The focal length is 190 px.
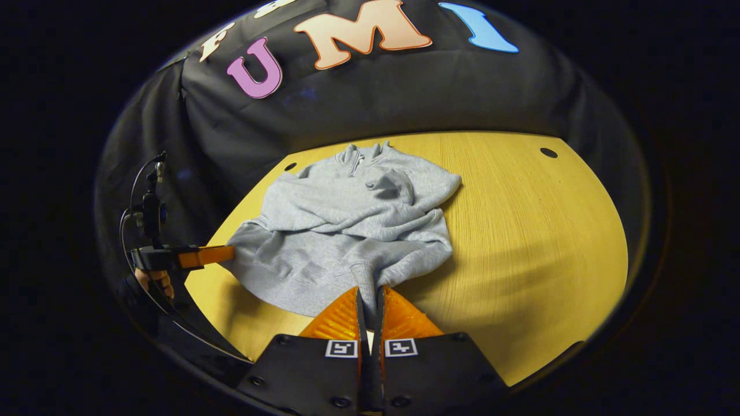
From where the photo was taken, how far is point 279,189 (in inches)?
14.96

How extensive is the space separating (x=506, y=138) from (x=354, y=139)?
0.513m

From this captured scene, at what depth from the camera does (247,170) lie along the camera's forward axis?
29.30 inches

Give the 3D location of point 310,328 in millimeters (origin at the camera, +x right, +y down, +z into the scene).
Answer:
(-33, 74, 81)

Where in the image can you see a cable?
(133, 189)

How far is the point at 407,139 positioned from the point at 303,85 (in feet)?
1.363

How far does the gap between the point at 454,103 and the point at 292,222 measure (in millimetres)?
555

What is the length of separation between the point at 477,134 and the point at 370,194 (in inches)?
16.47

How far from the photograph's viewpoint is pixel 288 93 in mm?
478

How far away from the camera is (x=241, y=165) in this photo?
0.723 metres

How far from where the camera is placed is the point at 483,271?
0.640 ft

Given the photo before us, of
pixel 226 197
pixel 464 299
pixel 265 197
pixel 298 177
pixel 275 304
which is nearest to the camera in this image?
pixel 464 299

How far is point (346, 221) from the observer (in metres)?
0.277

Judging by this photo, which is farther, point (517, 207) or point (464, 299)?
point (517, 207)

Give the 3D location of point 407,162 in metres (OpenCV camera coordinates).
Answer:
(0.081, -0.123, 0.385)

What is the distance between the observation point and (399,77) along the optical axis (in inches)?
15.52

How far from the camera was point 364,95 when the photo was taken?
1.536 feet

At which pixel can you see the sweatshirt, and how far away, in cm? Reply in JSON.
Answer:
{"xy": [352, 225], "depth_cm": 27.6}

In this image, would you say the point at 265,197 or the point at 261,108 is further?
the point at 261,108

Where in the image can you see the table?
(537, 242)
